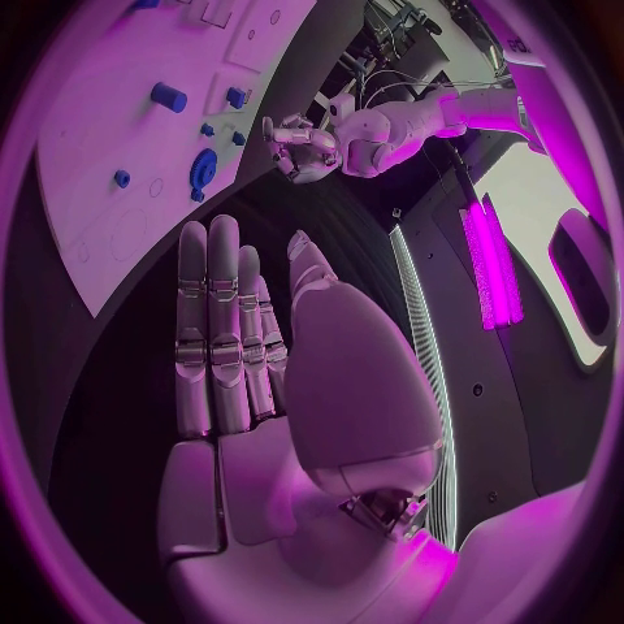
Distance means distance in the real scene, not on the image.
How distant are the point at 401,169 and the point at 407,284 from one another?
5.164ft

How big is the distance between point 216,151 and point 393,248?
2660 millimetres

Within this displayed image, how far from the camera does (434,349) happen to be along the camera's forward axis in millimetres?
1218

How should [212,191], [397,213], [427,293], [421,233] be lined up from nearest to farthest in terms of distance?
[212,191] → [427,293] → [421,233] → [397,213]

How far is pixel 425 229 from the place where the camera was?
1.94 meters

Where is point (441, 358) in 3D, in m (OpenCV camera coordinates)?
(1.069, 0.296, 1.134)

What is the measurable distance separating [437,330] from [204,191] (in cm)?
169.3

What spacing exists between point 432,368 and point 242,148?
5.180 ft

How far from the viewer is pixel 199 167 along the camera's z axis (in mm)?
212

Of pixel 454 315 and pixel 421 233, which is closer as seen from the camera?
pixel 454 315

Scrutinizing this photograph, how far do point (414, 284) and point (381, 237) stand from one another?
0.80 metres

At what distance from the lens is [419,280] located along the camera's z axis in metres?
1.71

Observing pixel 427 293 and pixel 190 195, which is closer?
pixel 190 195

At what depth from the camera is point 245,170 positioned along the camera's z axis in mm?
422

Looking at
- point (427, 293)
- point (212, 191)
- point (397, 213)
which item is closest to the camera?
point (212, 191)

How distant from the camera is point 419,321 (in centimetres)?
148.0

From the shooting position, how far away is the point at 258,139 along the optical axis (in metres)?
0.37

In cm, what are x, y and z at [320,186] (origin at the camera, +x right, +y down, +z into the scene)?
(13.6, -105.3, 164.9)

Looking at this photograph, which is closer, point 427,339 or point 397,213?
point 427,339

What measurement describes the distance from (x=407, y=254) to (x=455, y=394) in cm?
160.7

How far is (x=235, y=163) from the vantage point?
33.4 centimetres

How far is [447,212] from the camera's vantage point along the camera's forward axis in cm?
165.6

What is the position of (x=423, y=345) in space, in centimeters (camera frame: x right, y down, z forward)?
(102.4, 23.5, 133.6)
